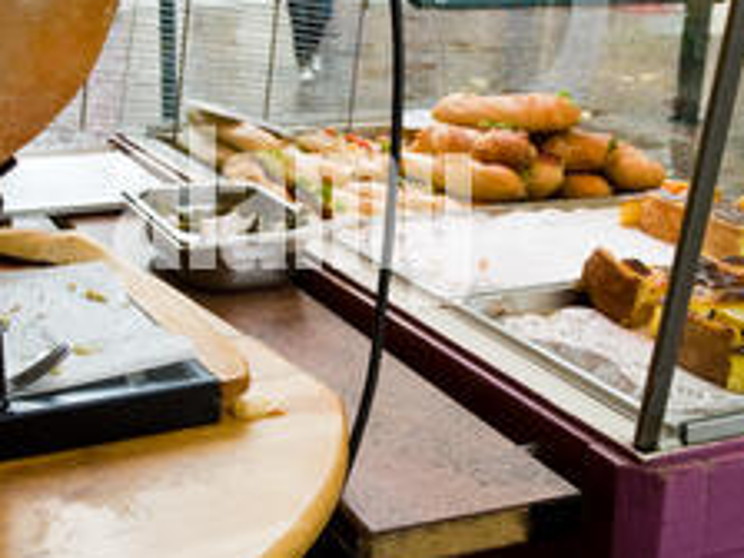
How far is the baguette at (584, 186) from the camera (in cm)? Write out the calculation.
Endpoints: (562, 186), (612, 186)
Physical span: about 11.2 cm
Apparent span = 612 - 562 = 50 px
Focal length: about 1140 px
Distance from the camera = focal length * physical span / apparent span = 1140 * 11.2 / 50 = 255.4 cm
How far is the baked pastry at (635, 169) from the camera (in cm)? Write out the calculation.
Endpoints: (608, 155), (661, 185)
Physical span: about 13.8 cm
Apparent span = sqrt((661 - 608)^2 + (185 - 155)^2) = 61 px
Distance from the camera = focal length * physical span / apparent span = 1140 * 13.8 / 61 = 257.9 cm
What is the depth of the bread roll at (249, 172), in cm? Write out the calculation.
Endpoints: (222, 165), (284, 181)
Physical span: about 13.9 cm
Apparent span = sqrt((284 - 222)^2 + (181 - 165)^2) = 64 px
Distance from the camera = focal length * physical span / apparent span = 1140 * 13.9 / 64 = 247.6 cm
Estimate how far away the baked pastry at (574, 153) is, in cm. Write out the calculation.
Endpoints: (541, 145), (609, 157)
Physical span: about 15.7 cm
Apparent span = sqrt((609 - 541)^2 + (157 - 145)^2) = 69 px
Distance from the camera = focal length * physical span / apparent span = 1140 * 15.7 / 69 = 259.4 cm
